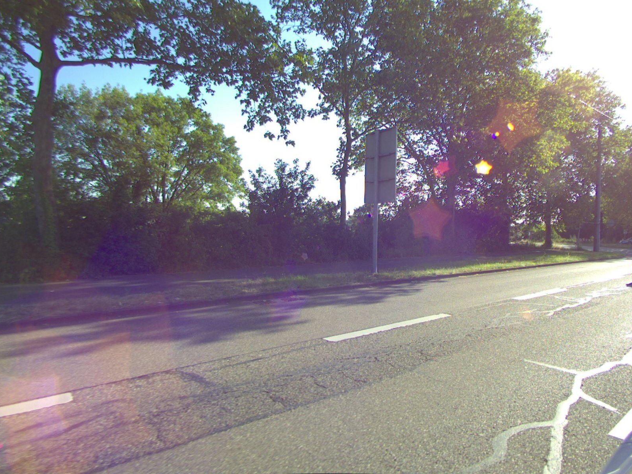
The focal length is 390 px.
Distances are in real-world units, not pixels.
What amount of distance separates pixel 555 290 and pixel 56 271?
13276 mm

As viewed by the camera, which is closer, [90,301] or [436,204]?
[90,301]

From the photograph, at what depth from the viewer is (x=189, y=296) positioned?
8548 millimetres

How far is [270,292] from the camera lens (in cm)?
920

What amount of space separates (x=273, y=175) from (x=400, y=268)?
29.6ft

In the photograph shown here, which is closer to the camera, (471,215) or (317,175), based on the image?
(317,175)

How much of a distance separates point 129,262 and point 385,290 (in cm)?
763

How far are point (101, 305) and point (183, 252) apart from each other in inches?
238

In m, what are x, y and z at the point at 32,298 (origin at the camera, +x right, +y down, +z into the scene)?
(-5.69, 1.19, 8.15)

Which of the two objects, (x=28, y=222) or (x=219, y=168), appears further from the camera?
(x=219, y=168)

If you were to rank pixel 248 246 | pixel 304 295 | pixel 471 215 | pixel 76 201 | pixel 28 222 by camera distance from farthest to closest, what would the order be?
pixel 471 215
pixel 248 246
pixel 76 201
pixel 28 222
pixel 304 295

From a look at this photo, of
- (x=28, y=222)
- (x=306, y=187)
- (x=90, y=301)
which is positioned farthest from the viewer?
(x=306, y=187)

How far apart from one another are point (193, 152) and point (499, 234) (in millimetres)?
42009

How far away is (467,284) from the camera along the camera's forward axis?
37.5 ft

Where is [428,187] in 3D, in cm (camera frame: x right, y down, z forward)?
(844, -356, 2889)

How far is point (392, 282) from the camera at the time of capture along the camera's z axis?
11.8 m

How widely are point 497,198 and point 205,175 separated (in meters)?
32.8

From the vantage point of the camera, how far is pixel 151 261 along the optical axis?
12.4m

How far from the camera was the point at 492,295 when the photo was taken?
9.41 meters

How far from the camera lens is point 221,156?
49040 mm

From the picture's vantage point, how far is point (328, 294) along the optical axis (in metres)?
9.42

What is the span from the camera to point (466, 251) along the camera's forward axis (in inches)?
1106

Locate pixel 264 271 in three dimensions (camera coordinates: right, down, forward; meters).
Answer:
(-1.75, 1.12, 13.53)
